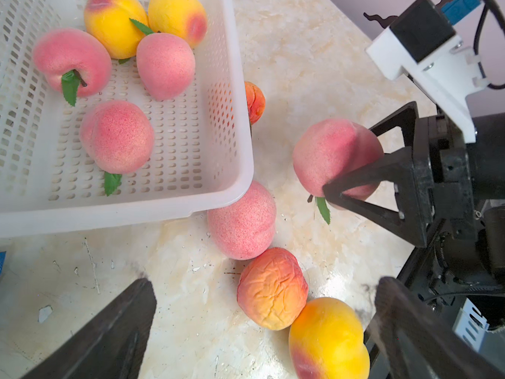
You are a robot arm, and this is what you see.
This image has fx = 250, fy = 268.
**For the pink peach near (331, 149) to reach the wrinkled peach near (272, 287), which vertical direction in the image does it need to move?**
down

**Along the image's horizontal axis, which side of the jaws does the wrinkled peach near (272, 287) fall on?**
right

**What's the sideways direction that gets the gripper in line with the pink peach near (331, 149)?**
right

